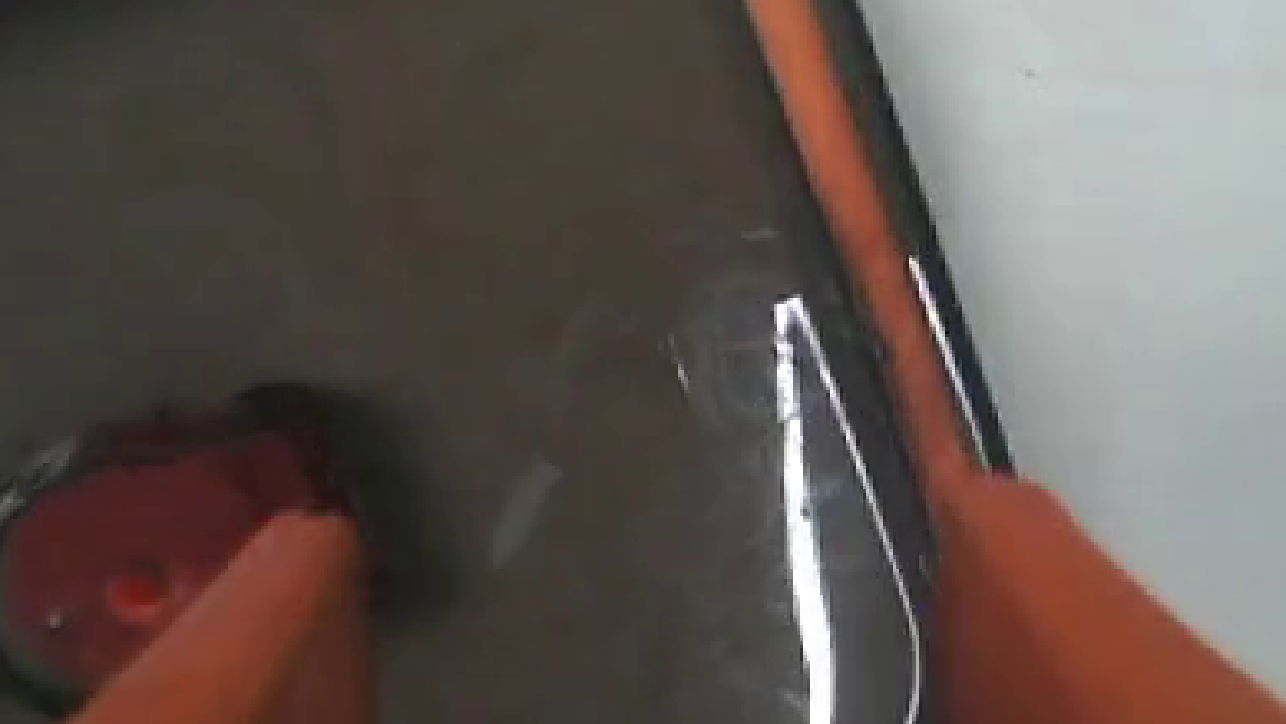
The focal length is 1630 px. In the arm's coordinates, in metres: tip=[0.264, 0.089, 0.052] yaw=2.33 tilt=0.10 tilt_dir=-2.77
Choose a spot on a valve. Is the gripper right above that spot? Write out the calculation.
Valve: pixel (120, 566)
Where the gripper would land: (632, 334)
Gap right in the image ≈ -0.054 m
Gap up in the image ≈ -0.022 m
Image right, in the arm's axes = (cos(yaw), sin(yaw)) = (cos(2.33), sin(2.33)) = (-0.688, 0.725)
Image up, in the arm's axes = (-sin(yaw), cos(yaw)) = (-0.725, -0.688)
Move = gap right × image right + gap up × image up = -0.054 × (-0.688, 0.725) + (-0.022) × (-0.725, -0.688) = (0.053, -0.024) m
Target = tip + move = (0.264, 0.089) + (0.053, -0.024) = (0.317, 0.065) m
Distance to move = √(0.053² + (-0.024)²) = 0.058 m
Lined up (within 0.02 m)? 0.058 ≥ 0.02, so no
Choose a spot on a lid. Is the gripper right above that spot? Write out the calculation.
Lid: pixel (490, 117)
Where the gripper would land: (632, 334)
Gap right in the image ≈ -0.016 m
Gap up in the image ≈ 0.024 m
Image right, in the arm's axes = (cos(yaw), sin(yaw)) = (cos(2.33), sin(2.33)) = (-0.688, 0.725)
Image up, in the arm's axes = (-sin(yaw), cos(yaw)) = (-0.725, -0.688)
Move = gap right × image right + gap up × image up = -0.016 × (-0.688, 0.725) + 0.024 × (-0.725, -0.688) = (-0.006, -0.028) m
Target = tip + move = (0.264, 0.089) + (-0.006, -0.028) = (0.258, 0.061) m
Distance to move = √((-0.006)² + (-0.028)²) = 0.029 m
Lined up (within 0.02 m)? 0.029 ≥ 0.02, so no
